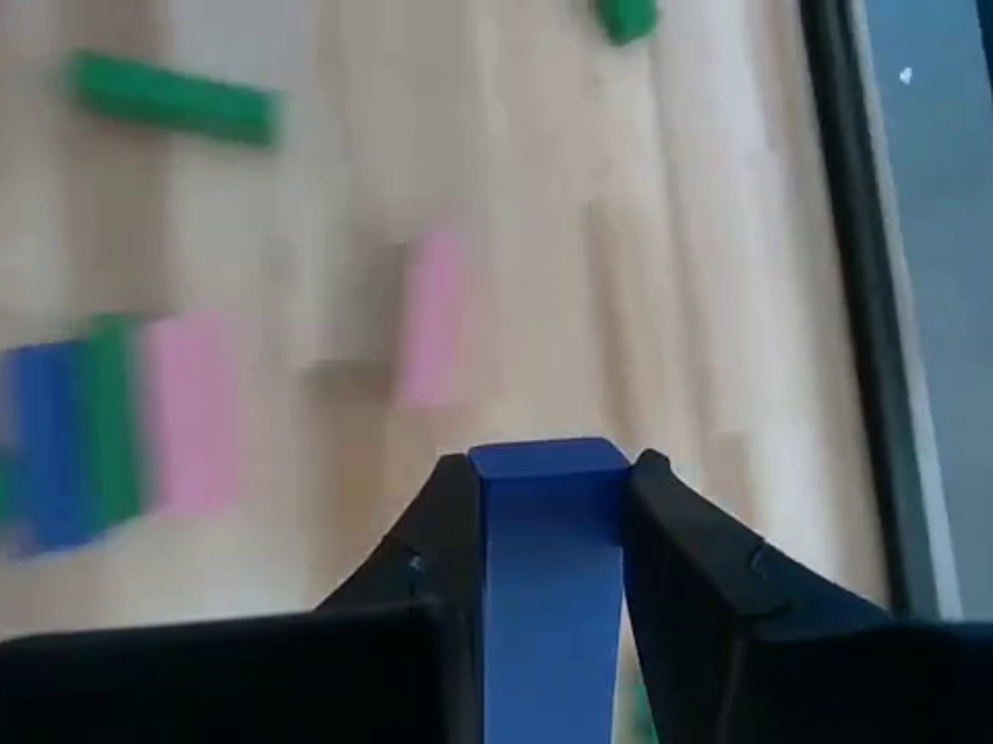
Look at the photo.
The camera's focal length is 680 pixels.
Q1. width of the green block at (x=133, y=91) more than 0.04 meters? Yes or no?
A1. no

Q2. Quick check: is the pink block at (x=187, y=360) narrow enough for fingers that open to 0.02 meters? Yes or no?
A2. no

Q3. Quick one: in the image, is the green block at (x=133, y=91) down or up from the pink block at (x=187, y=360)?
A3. up

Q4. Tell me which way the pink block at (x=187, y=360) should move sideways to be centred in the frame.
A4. right

